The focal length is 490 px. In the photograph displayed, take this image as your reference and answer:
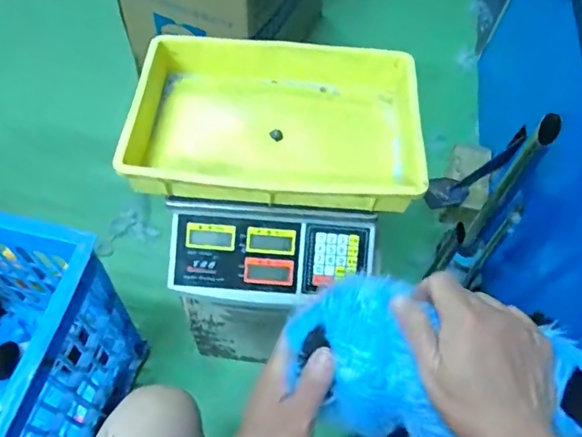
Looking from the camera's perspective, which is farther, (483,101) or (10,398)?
(483,101)

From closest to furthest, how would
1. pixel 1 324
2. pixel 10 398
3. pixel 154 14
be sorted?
pixel 10 398 < pixel 1 324 < pixel 154 14

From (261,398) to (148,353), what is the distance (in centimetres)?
66.6

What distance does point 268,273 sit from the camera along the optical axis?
62.9 centimetres

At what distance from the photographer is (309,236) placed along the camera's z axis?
624mm

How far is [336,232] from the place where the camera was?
628mm

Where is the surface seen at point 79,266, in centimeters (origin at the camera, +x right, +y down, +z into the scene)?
(-26.9, 6.1, 62.1)

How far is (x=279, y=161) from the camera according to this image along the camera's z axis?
2.115 feet

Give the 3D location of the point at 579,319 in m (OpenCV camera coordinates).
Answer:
(0.528, 0.184, 0.894)

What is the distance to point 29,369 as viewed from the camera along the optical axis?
56.5 cm

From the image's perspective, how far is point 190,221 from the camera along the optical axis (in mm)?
624

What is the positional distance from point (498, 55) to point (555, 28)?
176 millimetres

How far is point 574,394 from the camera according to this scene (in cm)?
34.5

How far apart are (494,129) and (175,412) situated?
3.620ft

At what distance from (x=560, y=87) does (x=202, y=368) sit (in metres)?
1.060

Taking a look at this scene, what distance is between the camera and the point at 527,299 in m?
0.986

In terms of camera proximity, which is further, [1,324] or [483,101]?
[483,101]

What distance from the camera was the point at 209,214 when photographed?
0.622 metres

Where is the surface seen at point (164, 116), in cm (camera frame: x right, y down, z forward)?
(-17.4, -14.1, 67.4)

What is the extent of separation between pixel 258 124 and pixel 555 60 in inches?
37.26

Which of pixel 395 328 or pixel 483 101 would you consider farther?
pixel 483 101

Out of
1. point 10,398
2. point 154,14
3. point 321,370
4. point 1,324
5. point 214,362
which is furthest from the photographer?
point 154,14

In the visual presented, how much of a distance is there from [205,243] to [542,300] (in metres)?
0.701
